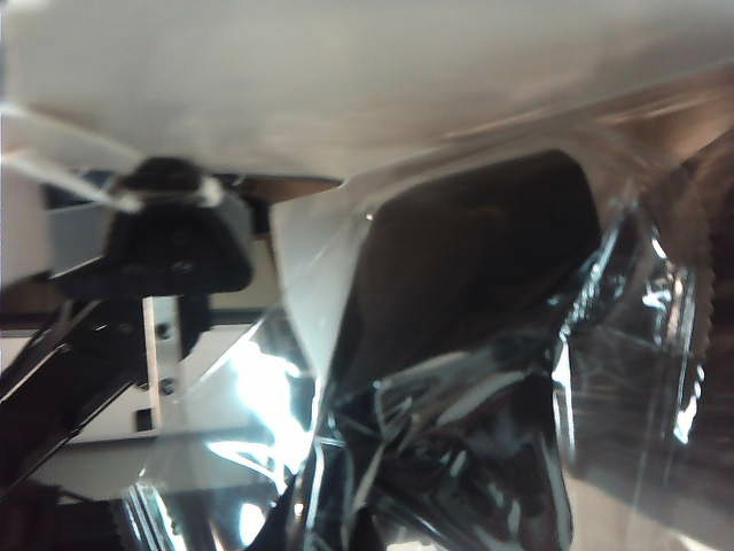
| the spot at [2, 417] camera depth | 30.9 centimetres |
